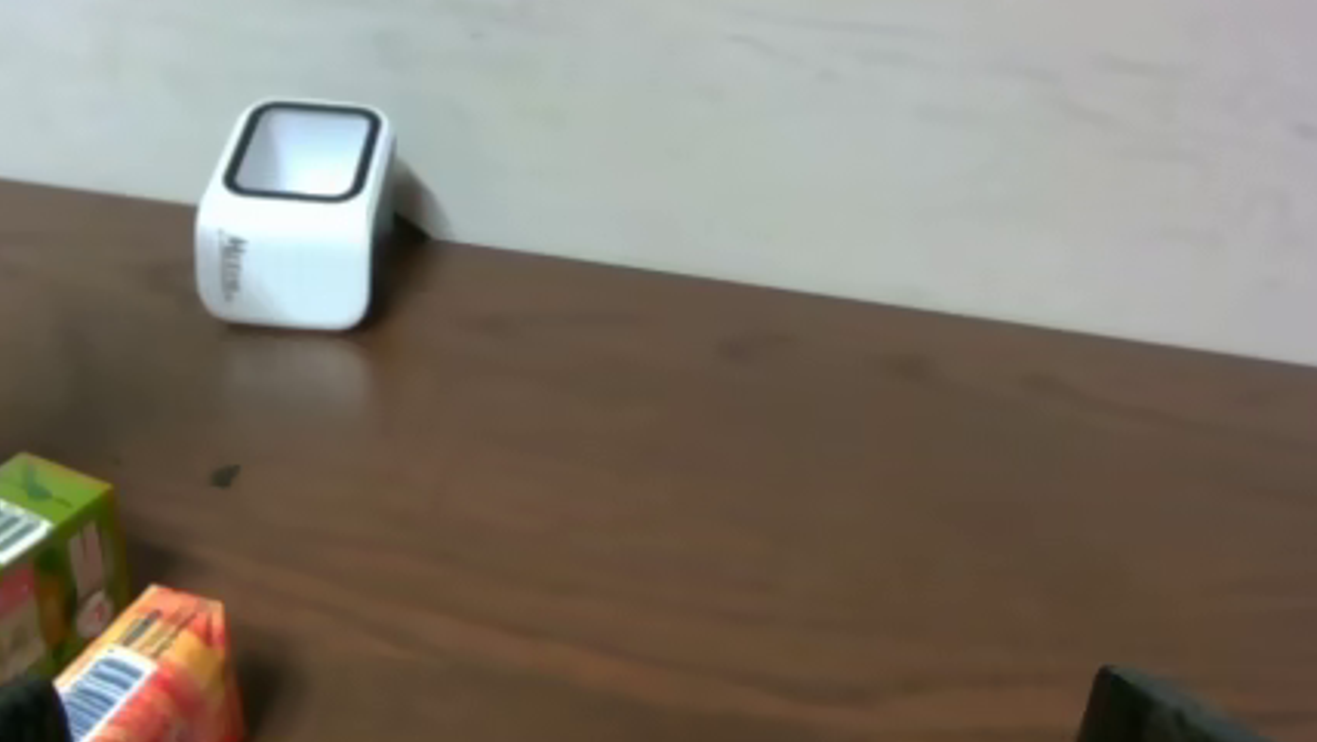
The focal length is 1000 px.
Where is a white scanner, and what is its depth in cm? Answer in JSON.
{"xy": [293, 223], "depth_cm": 48.4}
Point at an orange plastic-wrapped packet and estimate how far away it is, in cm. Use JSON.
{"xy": [149, 691], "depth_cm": 24.2}
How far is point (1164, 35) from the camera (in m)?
0.499
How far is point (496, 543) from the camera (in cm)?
37.6
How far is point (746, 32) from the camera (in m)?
0.536
